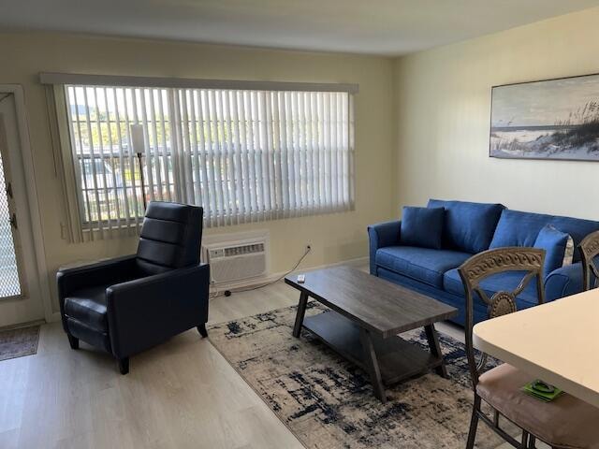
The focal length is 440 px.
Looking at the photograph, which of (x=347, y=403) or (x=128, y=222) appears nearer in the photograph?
(x=347, y=403)

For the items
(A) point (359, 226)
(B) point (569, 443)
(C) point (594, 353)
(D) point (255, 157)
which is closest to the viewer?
(C) point (594, 353)

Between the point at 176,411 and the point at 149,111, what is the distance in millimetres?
2599

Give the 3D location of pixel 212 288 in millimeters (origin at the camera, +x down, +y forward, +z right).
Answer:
(639, 4344, -862)

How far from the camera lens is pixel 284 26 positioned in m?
3.44

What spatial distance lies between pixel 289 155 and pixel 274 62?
946mm

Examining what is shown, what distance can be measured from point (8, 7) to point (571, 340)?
11.2 feet

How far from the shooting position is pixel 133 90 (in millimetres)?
3805

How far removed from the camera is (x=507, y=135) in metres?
3.89

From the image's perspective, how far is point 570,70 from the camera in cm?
338

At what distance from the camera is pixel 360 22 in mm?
3402

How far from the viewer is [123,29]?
3.42 m

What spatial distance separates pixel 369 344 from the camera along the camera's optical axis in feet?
8.35

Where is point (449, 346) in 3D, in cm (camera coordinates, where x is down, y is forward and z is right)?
(87, 310, 107)

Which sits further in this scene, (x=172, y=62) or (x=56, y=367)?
(x=172, y=62)

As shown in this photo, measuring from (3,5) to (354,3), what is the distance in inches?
86.4

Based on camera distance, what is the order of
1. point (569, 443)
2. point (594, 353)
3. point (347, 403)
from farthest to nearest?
point (347, 403)
point (569, 443)
point (594, 353)

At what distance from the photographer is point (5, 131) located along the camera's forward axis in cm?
350

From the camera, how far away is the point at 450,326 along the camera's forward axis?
344 cm

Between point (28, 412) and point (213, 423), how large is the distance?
1.10 metres

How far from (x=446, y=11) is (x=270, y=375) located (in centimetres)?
283

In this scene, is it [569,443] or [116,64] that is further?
[116,64]

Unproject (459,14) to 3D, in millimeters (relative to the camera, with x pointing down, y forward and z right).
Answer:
(-1565, 3248, 1189)
